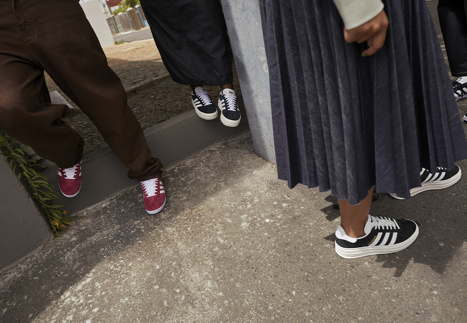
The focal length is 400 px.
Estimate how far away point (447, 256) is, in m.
1.196
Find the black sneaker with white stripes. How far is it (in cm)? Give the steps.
Location: (377, 237)
Opposite edges: (335, 247), (417, 229)
Size in pixels = √((417 − 335)² + (247 − 229)²) = 84 px
Physical size ≈ 26.4 cm
Distance = focal length × physical size / size in pixels = 400 × 26.4 / 84 = 125.7 cm
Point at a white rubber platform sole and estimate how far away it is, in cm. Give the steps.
Location: (375, 249)
Opposite edges: (337, 254), (416, 238)
Size in pixels = √((416 − 337)² + (254 − 238)²) = 81 px
Physical size ≈ 25.1 cm
Distance = focal length × physical size / size in pixels = 400 × 25.1 / 81 = 124.0 cm
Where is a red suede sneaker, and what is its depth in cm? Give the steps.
Location: (153, 195)
Opposite edges: (152, 179), (155, 213)
Size in pixels = √((155 − 152)² + (213 − 179)²) = 34 px
Physical size ≈ 14.7 cm
Distance = focal length × physical size / size in pixels = 400 × 14.7 / 34 = 172.9 cm
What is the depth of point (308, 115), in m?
1.067
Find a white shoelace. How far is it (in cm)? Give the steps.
Location: (384, 223)
Opposite edges: (371, 220), (400, 228)
Size in pixels = √((400 − 371)² + (228 − 220)²) = 30 px
Physical size ≈ 9.4 cm
Distance = focal length × physical size / size in pixels = 400 × 9.4 / 30 = 125.3 cm
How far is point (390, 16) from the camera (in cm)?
90.4
